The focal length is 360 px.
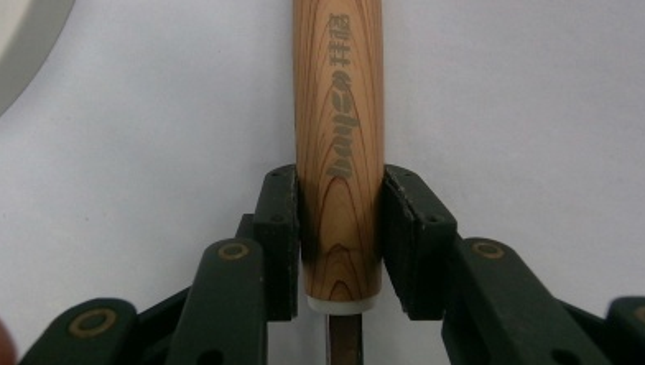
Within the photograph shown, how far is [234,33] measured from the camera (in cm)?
10.2

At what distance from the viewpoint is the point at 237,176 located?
10.8cm

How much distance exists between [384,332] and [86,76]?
12.0cm

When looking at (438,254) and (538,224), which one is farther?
(538,224)

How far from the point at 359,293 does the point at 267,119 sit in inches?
2.18

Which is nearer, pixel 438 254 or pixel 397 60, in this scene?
pixel 438 254

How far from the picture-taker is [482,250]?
69mm

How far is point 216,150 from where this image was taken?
107 millimetres

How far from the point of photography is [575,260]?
0.358 feet

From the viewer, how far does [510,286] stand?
2.34 inches

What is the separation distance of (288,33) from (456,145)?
58 millimetres

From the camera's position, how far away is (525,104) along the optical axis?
0.337ft

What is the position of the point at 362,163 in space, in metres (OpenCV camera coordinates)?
(0.009, -0.004, 0.080)

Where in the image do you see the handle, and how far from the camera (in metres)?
[338,110], 0.078 metres

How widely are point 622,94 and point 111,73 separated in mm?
148

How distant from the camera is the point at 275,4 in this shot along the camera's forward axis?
3.94 inches

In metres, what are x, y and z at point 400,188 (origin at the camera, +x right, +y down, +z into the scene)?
(0.017, 0.001, 0.080)
